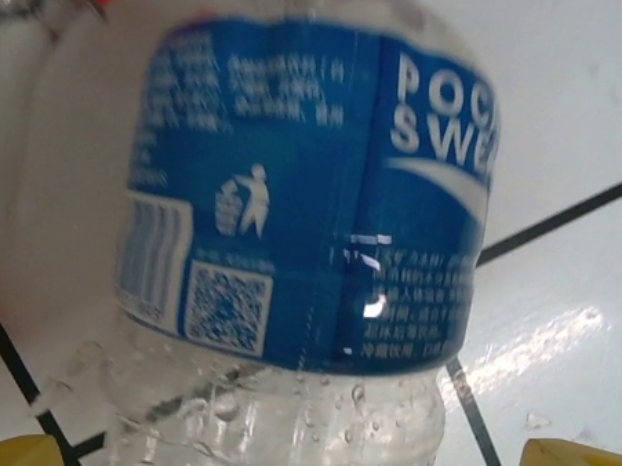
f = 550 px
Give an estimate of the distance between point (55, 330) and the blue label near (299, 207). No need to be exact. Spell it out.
eighty-six millimetres
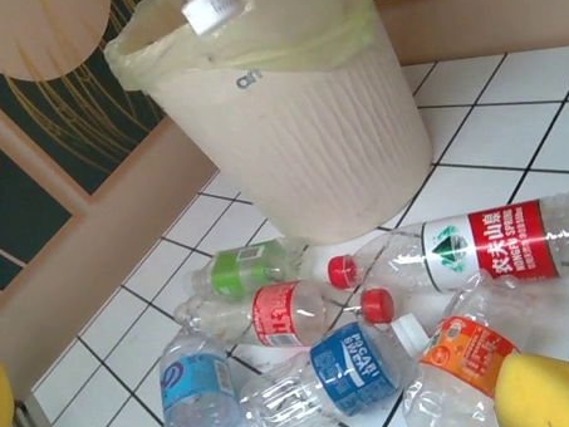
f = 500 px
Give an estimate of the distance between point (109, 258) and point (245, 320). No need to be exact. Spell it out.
four hundred twenty-eight millimetres
